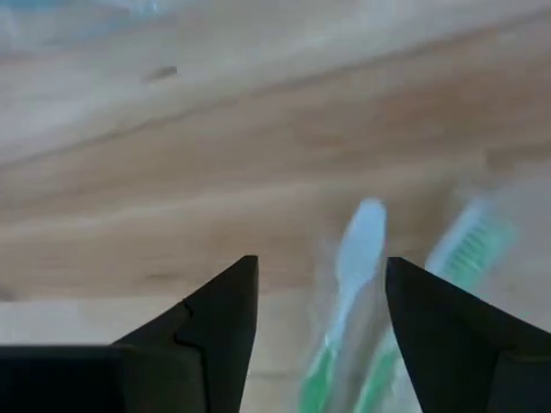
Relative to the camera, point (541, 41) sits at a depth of 100 mm.
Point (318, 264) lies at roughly 148 mm from the camera.
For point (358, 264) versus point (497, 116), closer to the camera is point (497, 116).
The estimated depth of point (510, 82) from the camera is 105 mm.
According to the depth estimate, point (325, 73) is 123 mm from the camera.
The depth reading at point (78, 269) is 200 mm.
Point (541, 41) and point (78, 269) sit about 219 mm from each other.
